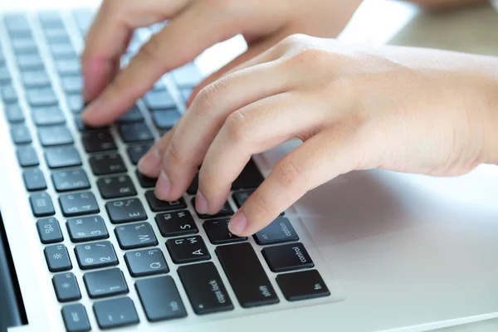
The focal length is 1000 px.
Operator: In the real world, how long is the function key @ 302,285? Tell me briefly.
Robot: Best guess, 16 millimeters.
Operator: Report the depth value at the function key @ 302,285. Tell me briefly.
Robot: Maybe 316 millimeters.
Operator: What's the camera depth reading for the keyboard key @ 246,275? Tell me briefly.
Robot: I'd estimate 316 millimeters.
